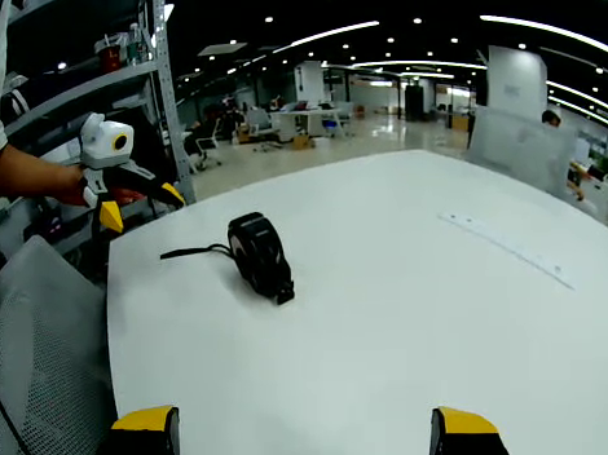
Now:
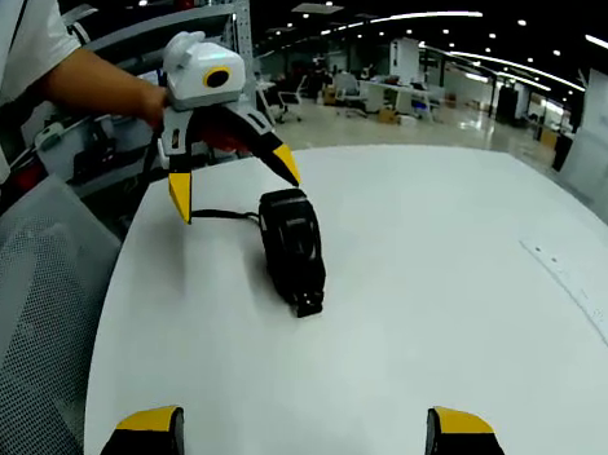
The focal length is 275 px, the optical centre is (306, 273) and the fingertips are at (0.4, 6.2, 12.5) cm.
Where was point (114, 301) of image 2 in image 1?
[117, 337]
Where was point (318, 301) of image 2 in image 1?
[290, 289]
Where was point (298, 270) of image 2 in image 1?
[271, 269]
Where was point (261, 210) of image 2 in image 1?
[232, 232]
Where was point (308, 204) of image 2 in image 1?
[267, 221]
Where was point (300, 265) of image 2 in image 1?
[270, 269]
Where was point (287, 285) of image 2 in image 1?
[264, 283]
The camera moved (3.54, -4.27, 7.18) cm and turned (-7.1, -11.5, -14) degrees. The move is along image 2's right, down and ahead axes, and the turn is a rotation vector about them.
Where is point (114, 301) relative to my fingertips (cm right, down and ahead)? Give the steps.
Same point in image 1: (117, 337)
Lens distortion: large, but it mostly cancels out here
With the camera's turn undone = (117, 337) rotated by (7.1, 11.5, 14) degrees = (186, 262)
Parallax in x = 186 - 114 = 72 px
Pixels from centre = 186 - 306 = -120 px
Depth = (focal length × move right - pixels from centre × move ahead) / parallax = (275 × 3.54 - (-120) × 7.18) / 72 = (973.5 - (-861.6)) / 72 = 1835.1 / 72 = 25.5 cm
Right of the camera ≈ -21.8 cm
Down from the camera ≈ 3.2 cm
Offset = (right, down, depth) - fingertips = (-21.8, 3.2, 25.5) - (0.4, 6.2, 12.5) = (-22.2, -3.0, 13.0) cm
Is that point where the fingertips would close? no
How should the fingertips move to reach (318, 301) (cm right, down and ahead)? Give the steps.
Same point in image 1: (290, 289)
Lens distortion: small
With the camera's turn undone = (290, 289) rotated by (7.1, 11.5, 14) degrees = (346, 257)
Parallax in y = 257 - 301 = -44 px
Pixels from centre = 257 - 273 = -16 px
Depth = (focal length × move down - pixels from centre × move ahead) / parallax = (275 × (-4.27) - (-16) × 7.18) / (-44) = (-1174.25 - (-114.88)) / (-44) = -1059.37 / (-44) = 24.1 cm
Right of the camera = (x - centre x) × depth / focal length = (318 - 306) × 24.1 / 275 = 1.1 cm
Down from the camera = (y - centre y) × depth / focal length = (301 - 273) × 24.1 / 275 = 2.5 cm
Offset = (right, down, depth) - fingertips = (1.1, 2.5, 24.1) - (0.4, 6.2, 12.5) = (0.7, -3.7, 11.6) cm
Is that point where the fingertips would close? no
